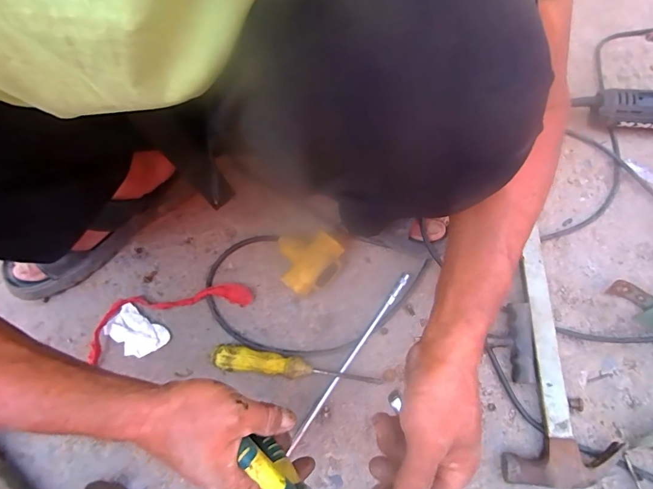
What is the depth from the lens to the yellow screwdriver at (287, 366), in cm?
45.0
